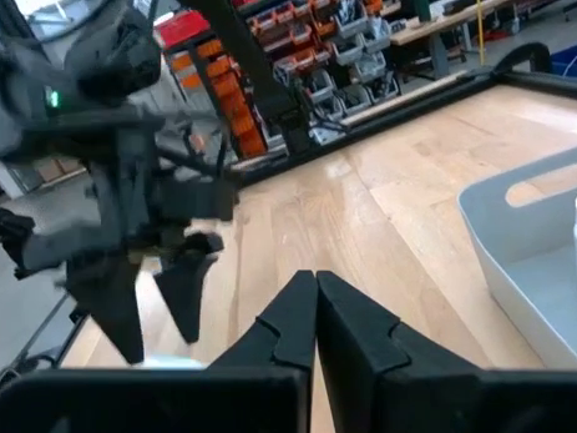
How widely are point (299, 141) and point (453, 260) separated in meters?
0.45

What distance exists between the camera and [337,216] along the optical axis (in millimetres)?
530

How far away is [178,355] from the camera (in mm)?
397

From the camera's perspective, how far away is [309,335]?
68mm

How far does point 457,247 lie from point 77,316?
0.51 m

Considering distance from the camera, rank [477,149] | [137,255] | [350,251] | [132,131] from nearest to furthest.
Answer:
[137,255], [132,131], [350,251], [477,149]

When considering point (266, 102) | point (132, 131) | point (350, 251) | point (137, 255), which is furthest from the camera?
point (266, 102)

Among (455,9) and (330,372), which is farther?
(455,9)

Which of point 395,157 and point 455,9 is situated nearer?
point 395,157

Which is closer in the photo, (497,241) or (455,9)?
(497,241)

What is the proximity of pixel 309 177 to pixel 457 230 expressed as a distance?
12.87 inches

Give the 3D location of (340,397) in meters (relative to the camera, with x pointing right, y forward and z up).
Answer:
(0.010, 0.078, -0.035)

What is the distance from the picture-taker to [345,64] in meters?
2.38

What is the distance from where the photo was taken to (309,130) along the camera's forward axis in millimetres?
774

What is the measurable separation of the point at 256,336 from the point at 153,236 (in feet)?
0.87

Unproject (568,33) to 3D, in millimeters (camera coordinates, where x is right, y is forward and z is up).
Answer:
(2373, 3457, 1554)

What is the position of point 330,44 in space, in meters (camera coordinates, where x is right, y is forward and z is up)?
(0.242, 2.320, 0.995)

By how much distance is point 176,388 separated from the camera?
0.03m

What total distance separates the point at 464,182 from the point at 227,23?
1.296 feet

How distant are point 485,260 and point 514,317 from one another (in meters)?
0.04

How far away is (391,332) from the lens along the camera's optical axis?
2.73 inches

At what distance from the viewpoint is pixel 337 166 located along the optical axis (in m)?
0.68

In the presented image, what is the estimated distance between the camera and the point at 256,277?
47.3 cm
